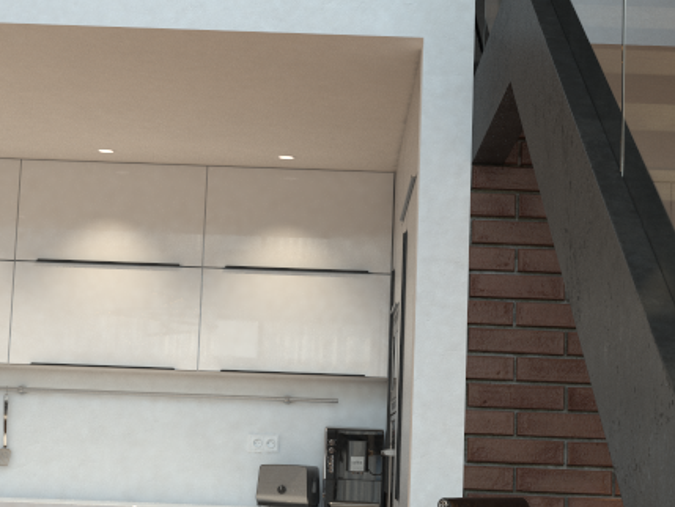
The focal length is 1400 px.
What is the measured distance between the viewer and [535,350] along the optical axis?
167 inches

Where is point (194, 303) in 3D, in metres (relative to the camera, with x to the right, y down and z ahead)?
(-0.65, 0.23, 6.35)

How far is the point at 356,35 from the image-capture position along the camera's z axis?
438cm

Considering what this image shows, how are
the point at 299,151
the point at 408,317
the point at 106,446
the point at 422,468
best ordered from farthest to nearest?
the point at 106,446
the point at 299,151
the point at 408,317
the point at 422,468

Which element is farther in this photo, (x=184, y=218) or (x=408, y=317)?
(x=184, y=218)

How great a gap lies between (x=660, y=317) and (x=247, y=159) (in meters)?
4.62

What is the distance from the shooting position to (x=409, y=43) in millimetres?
4441

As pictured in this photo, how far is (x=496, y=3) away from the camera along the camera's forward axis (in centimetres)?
417

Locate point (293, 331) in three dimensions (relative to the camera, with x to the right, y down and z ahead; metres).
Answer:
(-0.20, 0.35, 6.33)

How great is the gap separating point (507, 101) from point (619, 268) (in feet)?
5.49

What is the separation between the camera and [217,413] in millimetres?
6589

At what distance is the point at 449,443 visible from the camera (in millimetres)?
4194

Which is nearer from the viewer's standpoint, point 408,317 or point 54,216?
point 408,317

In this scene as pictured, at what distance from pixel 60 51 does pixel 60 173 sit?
5.97 ft

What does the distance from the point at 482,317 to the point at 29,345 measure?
2.78 meters

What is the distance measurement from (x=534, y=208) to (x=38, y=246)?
2.87 meters

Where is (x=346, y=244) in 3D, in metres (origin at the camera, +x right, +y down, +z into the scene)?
(0.04, -0.04, 6.39)

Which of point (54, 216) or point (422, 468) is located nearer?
point (422, 468)

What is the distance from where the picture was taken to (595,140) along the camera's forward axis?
2296 mm

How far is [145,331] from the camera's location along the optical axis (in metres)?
6.33

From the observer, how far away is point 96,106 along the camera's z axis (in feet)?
17.7

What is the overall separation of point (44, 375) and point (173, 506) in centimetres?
101

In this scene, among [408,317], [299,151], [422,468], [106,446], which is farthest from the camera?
[106,446]
